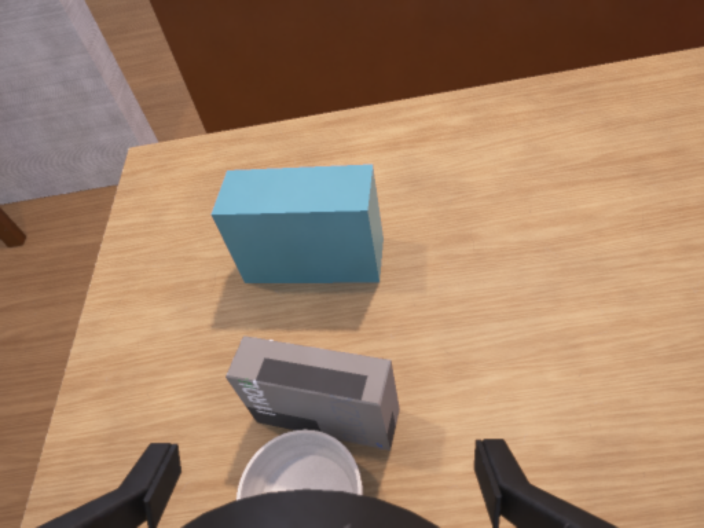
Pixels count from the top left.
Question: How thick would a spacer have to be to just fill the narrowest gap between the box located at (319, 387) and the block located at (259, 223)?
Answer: 7.1 cm

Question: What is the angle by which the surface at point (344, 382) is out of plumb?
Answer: 90 deg

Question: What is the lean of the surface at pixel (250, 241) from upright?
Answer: 0 deg

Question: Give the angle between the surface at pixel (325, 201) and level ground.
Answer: 0 deg

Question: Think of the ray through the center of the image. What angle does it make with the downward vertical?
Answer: 40 deg

